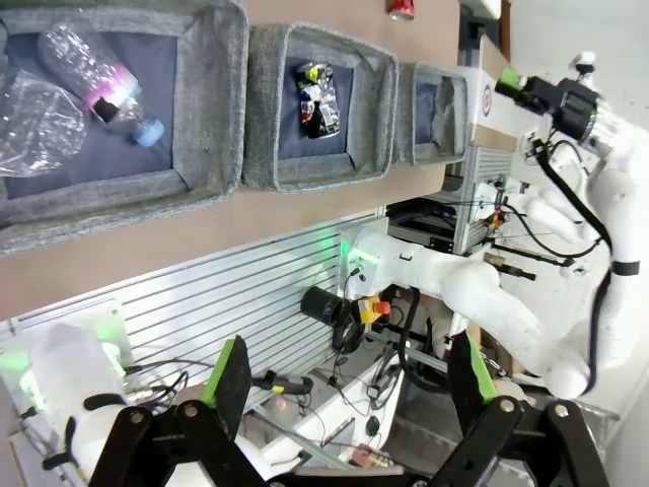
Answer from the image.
Is the surface at (483, 255) in front of the surface at (125, 228), as seen from the camera?
Answer: no
Quick one: depth of the surface at (23, 205) in cm? Just the number.
Answer: 27.0
what depth is the surface at (293, 289) at
Give it in cm. Just the number.
Answer: 88.7
